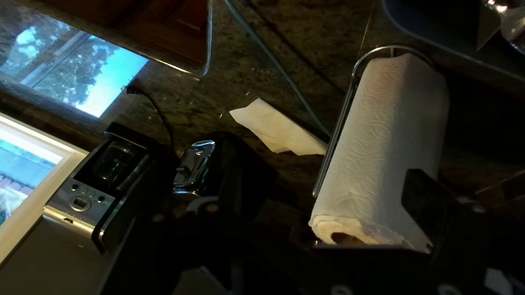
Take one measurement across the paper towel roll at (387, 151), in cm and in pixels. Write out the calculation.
Real size ≈ 12.7 cm
Endpoints: (337, 143), (439, 160)
Size in pixels = sqrt((439 - 337)^2 + (160 - 143)^2) = 103 px
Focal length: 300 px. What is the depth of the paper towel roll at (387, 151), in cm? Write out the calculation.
Distance = focal length * real size / size in pixels = 300 * 12.7 / 103 = 37.0 cm
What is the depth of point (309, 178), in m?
0.858
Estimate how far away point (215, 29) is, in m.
0.549
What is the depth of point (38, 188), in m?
1.114
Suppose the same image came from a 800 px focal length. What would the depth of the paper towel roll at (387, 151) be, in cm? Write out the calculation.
Distance = focal length * real size / size in pixels = 800 * 12.7 / 103 = 98.6 cm
